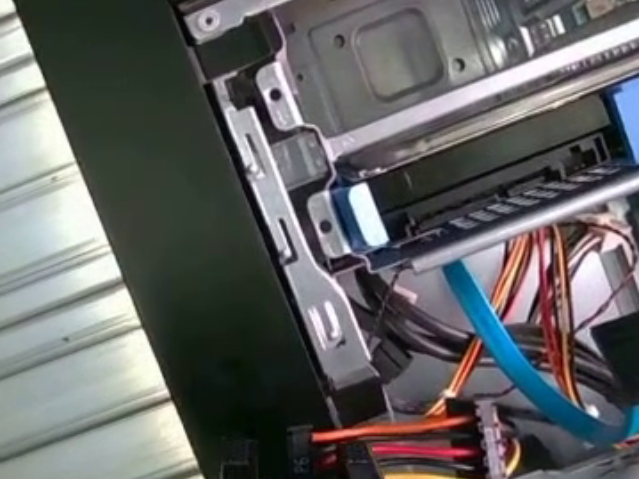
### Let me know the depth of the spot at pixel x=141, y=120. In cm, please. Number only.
16.3

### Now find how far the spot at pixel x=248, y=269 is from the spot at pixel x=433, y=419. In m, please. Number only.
0.058

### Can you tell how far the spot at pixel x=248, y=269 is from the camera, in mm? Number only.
168

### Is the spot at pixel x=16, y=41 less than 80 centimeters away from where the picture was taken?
Yes.

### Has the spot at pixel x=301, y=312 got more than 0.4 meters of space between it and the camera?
No.

